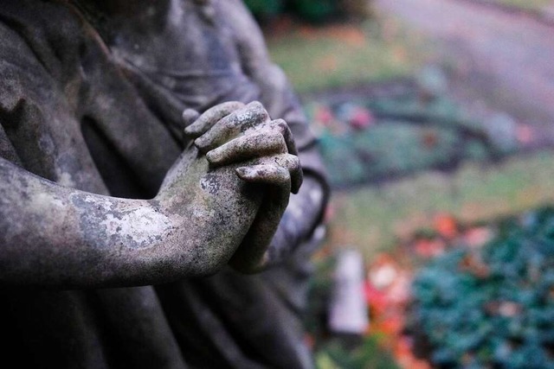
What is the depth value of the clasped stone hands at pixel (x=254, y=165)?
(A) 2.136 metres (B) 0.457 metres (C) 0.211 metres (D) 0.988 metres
D

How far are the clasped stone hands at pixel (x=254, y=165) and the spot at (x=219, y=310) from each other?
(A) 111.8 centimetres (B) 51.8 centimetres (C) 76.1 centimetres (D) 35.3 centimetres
D

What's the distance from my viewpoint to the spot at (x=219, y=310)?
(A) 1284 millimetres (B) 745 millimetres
A

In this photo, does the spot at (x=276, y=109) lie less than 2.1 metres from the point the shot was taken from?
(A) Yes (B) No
A

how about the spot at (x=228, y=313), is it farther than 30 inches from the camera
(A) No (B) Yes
B

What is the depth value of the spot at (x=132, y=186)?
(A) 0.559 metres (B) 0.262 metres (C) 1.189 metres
C

